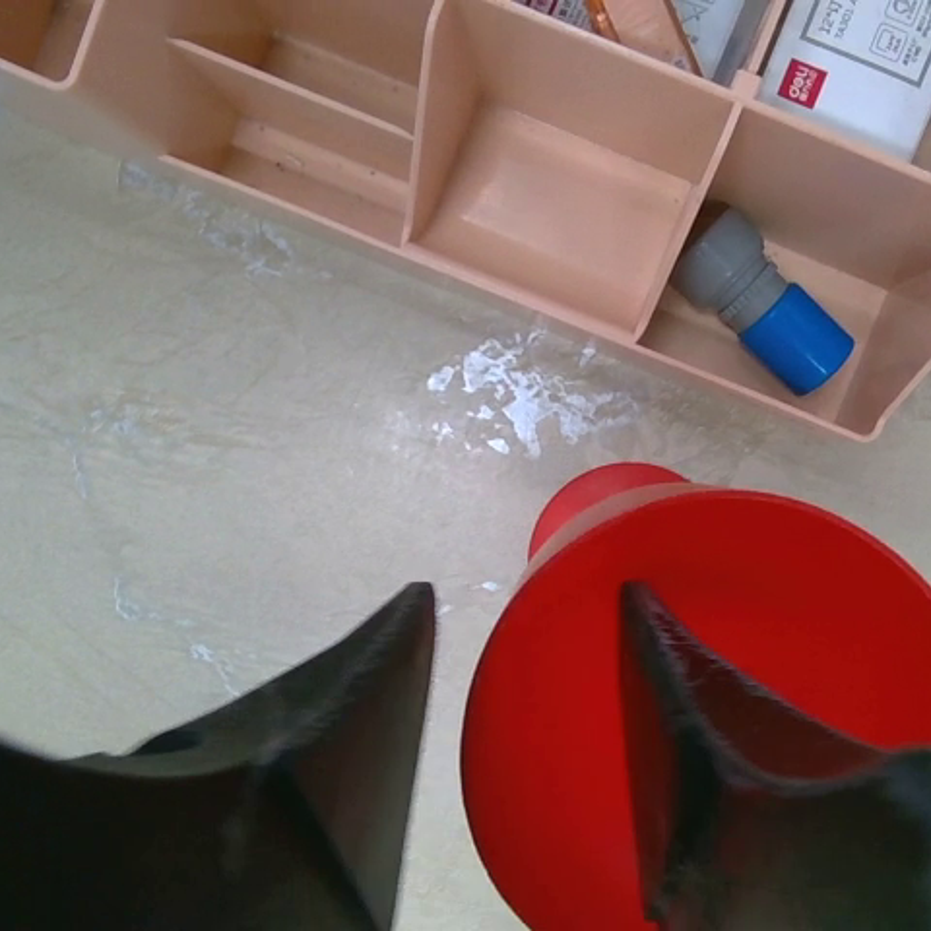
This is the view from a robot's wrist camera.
The TCP must translate sideways to align with the grey-and-blue cylinder located at 763,301, by 7 cm right.
The distance between the lens and the grey-and-blue cylinder located at 763,301 is 25 cm.
